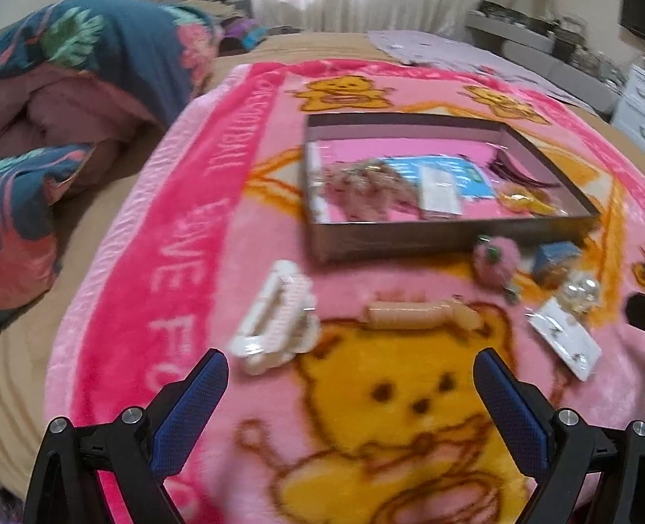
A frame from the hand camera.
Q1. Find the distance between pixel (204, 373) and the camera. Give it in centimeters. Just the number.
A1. 9.2

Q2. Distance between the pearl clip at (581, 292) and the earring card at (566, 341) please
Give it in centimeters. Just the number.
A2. 4.5

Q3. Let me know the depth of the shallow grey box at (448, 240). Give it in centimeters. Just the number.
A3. 22.3

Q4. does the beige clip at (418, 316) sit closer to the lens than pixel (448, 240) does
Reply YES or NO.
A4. YES

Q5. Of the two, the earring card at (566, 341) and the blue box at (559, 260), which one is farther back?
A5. blue box

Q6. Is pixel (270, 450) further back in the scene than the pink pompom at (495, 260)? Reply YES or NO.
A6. NO

